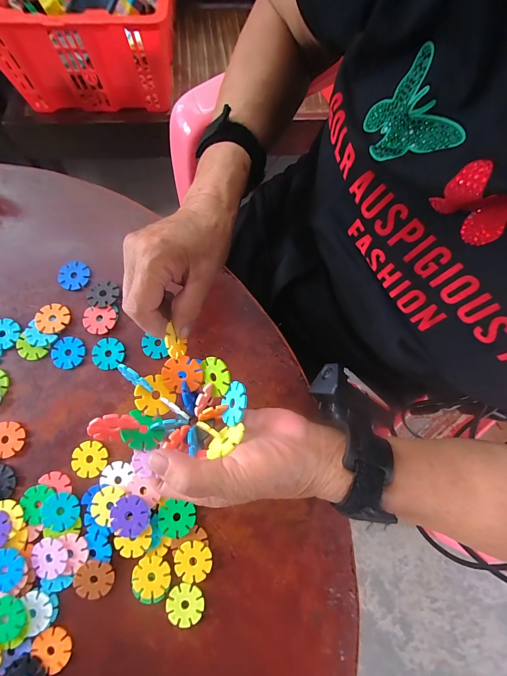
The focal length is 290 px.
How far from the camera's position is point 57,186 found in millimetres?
318

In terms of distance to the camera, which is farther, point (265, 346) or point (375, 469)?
point (265, 346)

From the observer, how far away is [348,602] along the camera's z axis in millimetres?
247

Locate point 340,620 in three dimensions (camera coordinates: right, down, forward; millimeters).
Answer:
(74, 240, 244)

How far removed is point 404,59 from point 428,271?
0.12 meters

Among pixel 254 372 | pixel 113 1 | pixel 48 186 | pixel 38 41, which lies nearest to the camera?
pixel 254 372

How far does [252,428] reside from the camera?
0.23 meters

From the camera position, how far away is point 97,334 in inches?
11.29

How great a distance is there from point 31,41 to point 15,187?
1.149 ft

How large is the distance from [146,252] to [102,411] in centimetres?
16.9

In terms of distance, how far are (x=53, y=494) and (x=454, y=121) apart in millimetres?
396

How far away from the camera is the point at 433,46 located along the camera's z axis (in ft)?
0.49

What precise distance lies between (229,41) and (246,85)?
26.26 inches

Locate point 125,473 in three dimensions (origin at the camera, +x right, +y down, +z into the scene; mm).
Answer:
(-117, 125, 265)

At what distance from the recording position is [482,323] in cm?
17.3

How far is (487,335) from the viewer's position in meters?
0.17

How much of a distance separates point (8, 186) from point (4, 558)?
0.37 m

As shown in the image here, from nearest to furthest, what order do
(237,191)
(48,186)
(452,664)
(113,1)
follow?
(237,191) < (48,186) < (113,1) < (452,664)

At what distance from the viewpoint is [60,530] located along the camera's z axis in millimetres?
252

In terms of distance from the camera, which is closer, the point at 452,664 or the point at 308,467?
the point at 308,467

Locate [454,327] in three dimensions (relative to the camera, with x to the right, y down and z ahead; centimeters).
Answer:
(13.1, -0.7, 18.7)

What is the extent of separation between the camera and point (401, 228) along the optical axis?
184 millimetres

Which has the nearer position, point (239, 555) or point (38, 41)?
point (239, 555)
